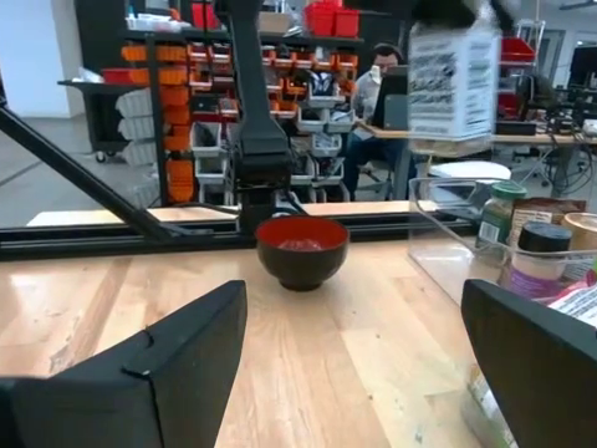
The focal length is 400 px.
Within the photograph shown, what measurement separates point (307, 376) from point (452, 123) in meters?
0.243

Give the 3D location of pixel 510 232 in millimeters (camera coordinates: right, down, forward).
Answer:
(260, 10, 478)

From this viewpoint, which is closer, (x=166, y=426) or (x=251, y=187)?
(x=166, y=426)

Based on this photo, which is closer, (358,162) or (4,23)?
(358,162)

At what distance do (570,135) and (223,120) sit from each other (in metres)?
2.053

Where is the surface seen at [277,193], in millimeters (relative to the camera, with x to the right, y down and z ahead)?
(-30, -45, 600)

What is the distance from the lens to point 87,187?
20.52 inches

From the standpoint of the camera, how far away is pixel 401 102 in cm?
217.7

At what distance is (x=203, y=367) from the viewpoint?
0.254ft

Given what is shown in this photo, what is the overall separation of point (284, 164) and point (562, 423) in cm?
50.9

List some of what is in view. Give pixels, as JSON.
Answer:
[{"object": "bowl", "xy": [301, 247]}]

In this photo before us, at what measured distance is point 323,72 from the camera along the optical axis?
82.31 inches

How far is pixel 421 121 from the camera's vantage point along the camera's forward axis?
26.4cm

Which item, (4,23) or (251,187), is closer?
(251,187)

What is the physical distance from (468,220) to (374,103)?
175.3 centimetres

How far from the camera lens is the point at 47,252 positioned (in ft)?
1.790

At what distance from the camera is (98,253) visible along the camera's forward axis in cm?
55.9

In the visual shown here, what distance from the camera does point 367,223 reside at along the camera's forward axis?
662 millimetres
